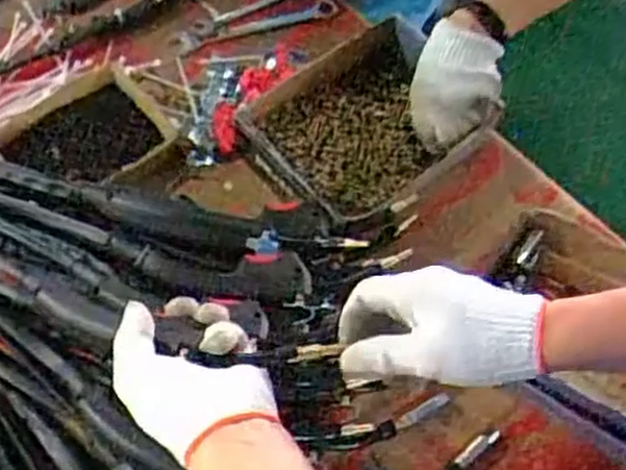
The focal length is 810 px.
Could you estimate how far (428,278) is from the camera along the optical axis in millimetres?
576

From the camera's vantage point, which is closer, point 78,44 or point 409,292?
point 409,292

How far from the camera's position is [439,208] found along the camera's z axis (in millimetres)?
897

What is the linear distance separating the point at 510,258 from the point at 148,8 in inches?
21.64

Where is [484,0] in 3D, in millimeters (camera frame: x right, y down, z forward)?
(187, -255, 874)

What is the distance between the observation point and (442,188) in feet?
2.997

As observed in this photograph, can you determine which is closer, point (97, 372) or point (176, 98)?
point (97, 372)

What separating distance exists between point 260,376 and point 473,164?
0.461 meters

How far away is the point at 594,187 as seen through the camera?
108.1cm

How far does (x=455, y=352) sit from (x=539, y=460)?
1.014 feet

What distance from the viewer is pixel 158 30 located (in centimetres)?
101.0

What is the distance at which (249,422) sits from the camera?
52.7cm

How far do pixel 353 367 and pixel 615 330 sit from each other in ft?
0.582

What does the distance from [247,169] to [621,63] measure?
47.7 centimetres

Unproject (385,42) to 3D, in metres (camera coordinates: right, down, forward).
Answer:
(0.088, -0.233, 0.971)

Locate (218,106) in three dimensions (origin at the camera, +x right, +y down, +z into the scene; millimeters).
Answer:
(-111, -151, 944)

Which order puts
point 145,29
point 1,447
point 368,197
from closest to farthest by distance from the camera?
point 1,447 → point 368,197 → point 145,29

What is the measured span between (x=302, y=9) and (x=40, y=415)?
607 millimetres

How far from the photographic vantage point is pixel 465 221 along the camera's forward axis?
0.903m

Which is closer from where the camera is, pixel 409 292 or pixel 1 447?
pixel 409 292

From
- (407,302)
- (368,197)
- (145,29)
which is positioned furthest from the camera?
(145,29)

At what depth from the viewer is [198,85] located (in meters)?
0.958

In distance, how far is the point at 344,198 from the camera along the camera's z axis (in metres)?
0.896
